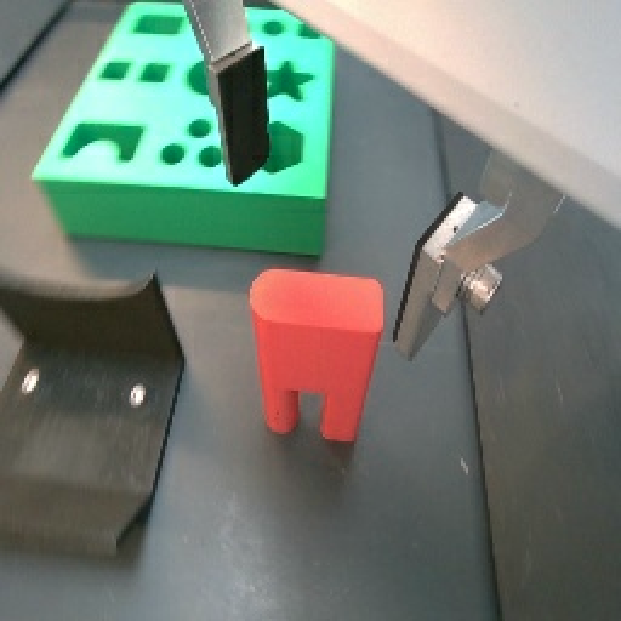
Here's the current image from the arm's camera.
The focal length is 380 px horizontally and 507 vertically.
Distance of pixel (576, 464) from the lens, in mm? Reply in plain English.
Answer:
From the viewpoint of this photo, pixel (576, 464) is 201 mm away.
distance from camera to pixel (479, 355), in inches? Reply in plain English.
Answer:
Relative to the camera, pixel (479, 355) sits at a depth of 10.6 in.
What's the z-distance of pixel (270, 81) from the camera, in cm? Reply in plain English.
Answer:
Measured from the camera, pixel (270, 81) is 36.7 cm away.
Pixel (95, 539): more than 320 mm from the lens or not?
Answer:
no
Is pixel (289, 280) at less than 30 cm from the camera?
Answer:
yes
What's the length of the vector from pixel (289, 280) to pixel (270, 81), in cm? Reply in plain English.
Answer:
The actual distance between pixel (289, 280) and pixel (270, 81) is close to 24.2 cm.
